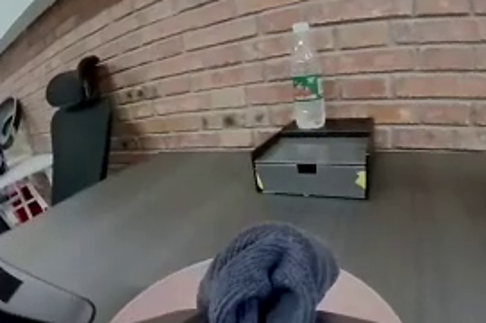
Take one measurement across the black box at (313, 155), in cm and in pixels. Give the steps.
Actual span ≈ 20.5 cm
Endpoints: (252, 152), (368, 159)
Apparent span = √((368 - 252)² + (159 - 152)²) = 116 px
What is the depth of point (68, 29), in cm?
89.8
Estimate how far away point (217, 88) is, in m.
0.73
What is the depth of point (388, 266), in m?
0.28
